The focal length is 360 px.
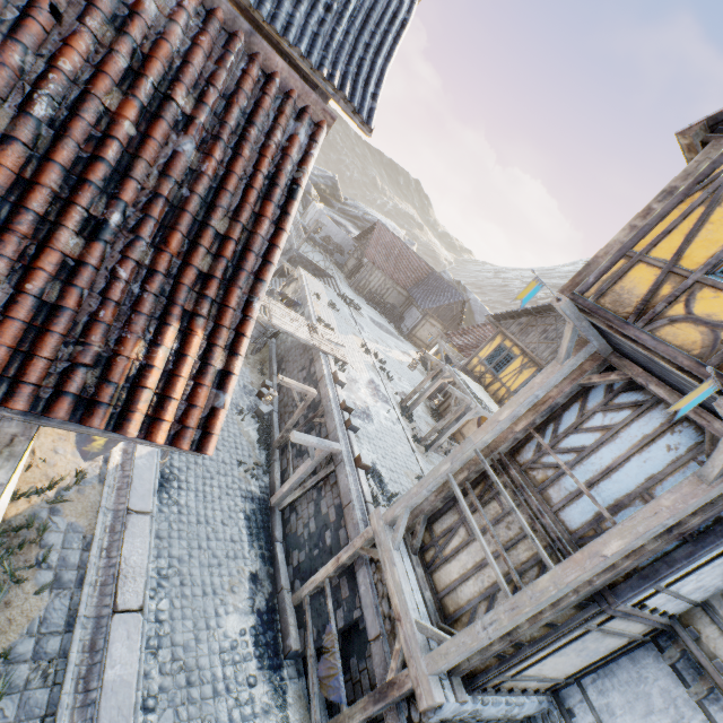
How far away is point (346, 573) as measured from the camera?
888 cm

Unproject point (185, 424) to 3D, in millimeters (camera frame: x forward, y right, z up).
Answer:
(3129, -1520, -543)

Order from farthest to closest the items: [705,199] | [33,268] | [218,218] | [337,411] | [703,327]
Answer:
1. [337,411]
2. [705,199]
3. [703,327]
4. [218,218]
5. [33,268]

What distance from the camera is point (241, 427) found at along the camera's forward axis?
14.2 m

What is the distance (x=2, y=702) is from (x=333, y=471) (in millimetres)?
8131

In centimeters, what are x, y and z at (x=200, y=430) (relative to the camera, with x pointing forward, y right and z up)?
(325, -145, -62)

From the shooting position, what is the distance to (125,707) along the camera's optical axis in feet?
13.4

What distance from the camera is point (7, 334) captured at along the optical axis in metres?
2.38

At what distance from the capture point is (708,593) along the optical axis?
619cm

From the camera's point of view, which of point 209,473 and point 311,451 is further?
point 209,473

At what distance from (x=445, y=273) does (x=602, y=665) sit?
164 feet

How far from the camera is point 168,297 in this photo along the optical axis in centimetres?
310

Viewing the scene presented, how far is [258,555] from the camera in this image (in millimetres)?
10359

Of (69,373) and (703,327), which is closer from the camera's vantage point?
(69,373)

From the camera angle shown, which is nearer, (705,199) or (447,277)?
(705,199)

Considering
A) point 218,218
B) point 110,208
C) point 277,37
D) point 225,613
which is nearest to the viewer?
point 110,208

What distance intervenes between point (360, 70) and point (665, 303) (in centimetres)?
664

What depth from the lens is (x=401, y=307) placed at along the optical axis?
1385 inches

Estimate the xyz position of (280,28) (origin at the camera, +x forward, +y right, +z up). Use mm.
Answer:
(5773, -1290, 5313)

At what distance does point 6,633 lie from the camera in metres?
4.00

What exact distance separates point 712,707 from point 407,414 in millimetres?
12737

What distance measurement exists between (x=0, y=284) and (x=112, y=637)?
4457 millimetres

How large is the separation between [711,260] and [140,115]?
664cm
